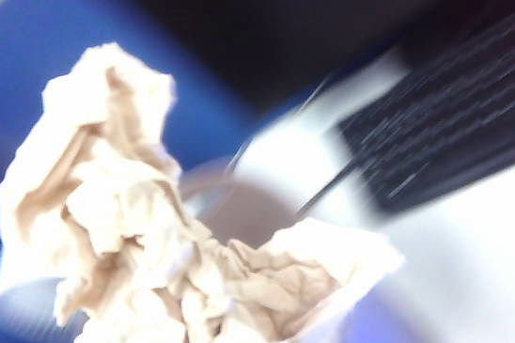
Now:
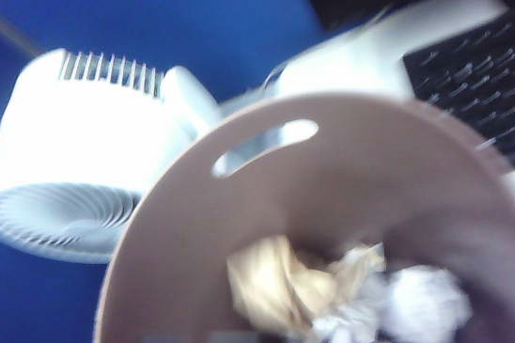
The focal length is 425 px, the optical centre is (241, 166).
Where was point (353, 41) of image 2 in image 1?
[298, 119]
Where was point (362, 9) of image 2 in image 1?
[274, 101]
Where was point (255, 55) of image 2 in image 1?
[222, 142]
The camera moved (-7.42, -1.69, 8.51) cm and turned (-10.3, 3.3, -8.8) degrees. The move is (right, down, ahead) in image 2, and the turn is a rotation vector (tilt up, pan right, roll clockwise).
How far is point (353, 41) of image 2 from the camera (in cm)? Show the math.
In image 1: (298, 119)
Lens distortion: small
With the camera's turn undone = (298, 119) rotated by (10.3, -3.3, 8.8) degrees = (288, 48)
Shift in x = 288 - 353 = -65 px
Pixels from centre = 288 - 241 = 47 px
Depth = (focal length * move right - pixels from centre * move ahead) / shift = (425 * (-7.42) - 47 * 8.51) / (-65) = (-3153.5 - 399.97) / (-65) = -3553.47 / (-65) = 54.7 cm
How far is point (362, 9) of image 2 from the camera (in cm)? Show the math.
In image 1: (274, 101)
Lens distortion: small
With the camera's turn undone = (274, 101) rotated by (10.3, -3.3, 8.8) degrees = (266, 25)
Shift in x = 266 - 362 = -96 px
Pixels from centre = 266 - 241 = 25 px
Depth = (focal length * move right - pixels from centre * move ahead) / shift = (425 * (-7.42) - 25 * 8.51) / (-96) = (-3153.5 - 212.75) / (-96) = -3366.25 / (-96) = 35.1 cm
